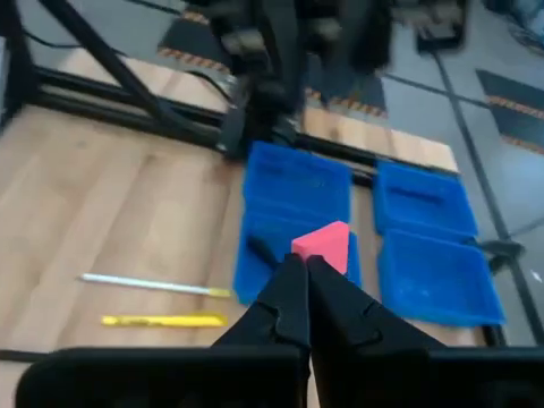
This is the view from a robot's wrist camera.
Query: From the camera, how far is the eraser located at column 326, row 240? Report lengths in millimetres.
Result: Roughly 120 mm.
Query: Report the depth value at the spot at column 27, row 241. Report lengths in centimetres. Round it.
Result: Roughly 43 cm.
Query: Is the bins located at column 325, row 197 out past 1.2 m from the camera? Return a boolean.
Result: False
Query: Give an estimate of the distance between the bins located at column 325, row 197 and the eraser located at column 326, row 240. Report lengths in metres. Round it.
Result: Roughly 0.47 m.
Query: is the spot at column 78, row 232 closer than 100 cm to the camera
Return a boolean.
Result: True
